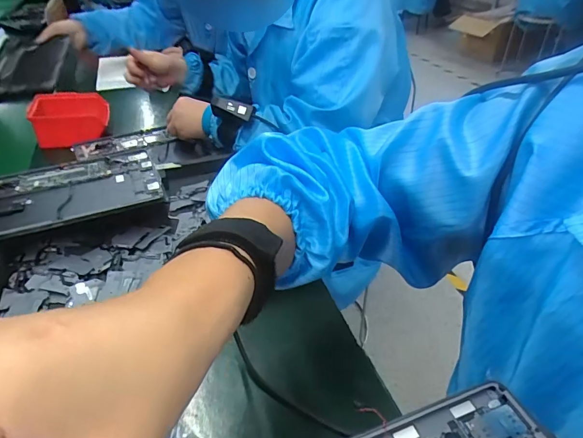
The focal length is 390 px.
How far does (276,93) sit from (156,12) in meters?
0.67

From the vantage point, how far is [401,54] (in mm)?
690

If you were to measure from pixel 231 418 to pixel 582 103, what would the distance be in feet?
1.17

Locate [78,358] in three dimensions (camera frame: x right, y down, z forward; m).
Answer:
(-0.065, 0.043, 0.119)

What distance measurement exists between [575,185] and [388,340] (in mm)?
1143

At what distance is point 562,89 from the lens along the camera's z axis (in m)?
0.22

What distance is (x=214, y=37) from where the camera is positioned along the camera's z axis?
3.491ft

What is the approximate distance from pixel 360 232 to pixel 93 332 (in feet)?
0.71

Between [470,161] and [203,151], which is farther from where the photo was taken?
[203,151]

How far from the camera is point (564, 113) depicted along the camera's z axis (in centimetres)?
21.6

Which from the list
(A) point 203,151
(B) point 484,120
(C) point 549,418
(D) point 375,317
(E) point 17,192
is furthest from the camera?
(D) point 375,317

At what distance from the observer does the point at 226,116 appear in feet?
2.09

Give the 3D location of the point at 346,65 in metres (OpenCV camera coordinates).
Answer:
(0.081, -0.226, 0.571)

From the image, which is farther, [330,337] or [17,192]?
[17,192]

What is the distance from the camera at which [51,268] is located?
0.46m

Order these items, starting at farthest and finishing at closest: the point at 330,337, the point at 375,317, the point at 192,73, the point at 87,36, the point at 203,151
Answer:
1. the point at 375,317
2. the point at 87,36
3. the point at 192,73
4. the point at 203,151
5. the point at 330,337

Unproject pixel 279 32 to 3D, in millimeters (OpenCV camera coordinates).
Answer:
(-19, -300, 625)

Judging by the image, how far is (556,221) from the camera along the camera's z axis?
222mm

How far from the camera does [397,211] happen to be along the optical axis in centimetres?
30.0

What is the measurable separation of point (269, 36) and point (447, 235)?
50.5cm

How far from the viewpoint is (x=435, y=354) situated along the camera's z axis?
1.26 metres

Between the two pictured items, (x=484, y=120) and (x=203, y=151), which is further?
(x=203, y=151)

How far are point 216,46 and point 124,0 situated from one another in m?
0.41
